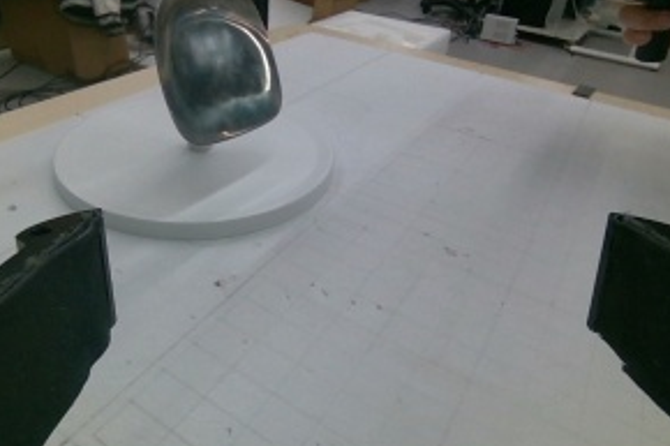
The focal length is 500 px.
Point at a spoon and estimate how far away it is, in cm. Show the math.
Pixel: (216, 65)
Opposite edges: (157, 52), (260, 17)
Size in the image = √((260 - 157)² + (52 - 17)²) = 109 px
Real size ≈ 6.2 cm
Depth = focal length · real size / size in the image = 500 · 6.2 / 109 = 28.4 cm
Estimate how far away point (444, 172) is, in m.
0.405
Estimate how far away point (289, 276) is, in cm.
28.8
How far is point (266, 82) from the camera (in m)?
0.287
